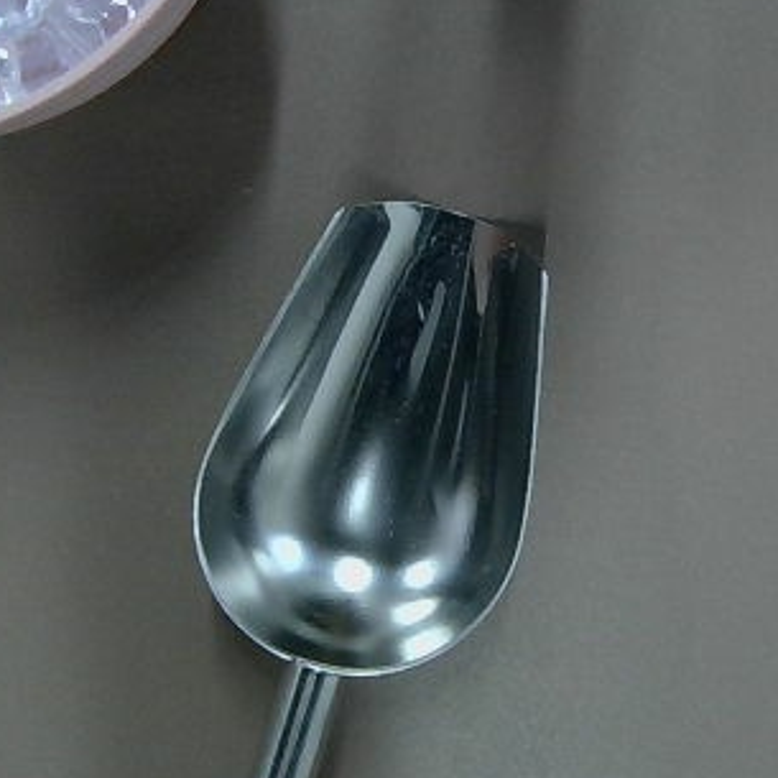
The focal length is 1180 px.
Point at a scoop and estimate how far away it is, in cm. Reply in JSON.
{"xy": [381, 447], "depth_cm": 34.0}
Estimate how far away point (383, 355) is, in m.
0.34
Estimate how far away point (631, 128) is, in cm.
37.2
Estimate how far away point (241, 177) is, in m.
0.37
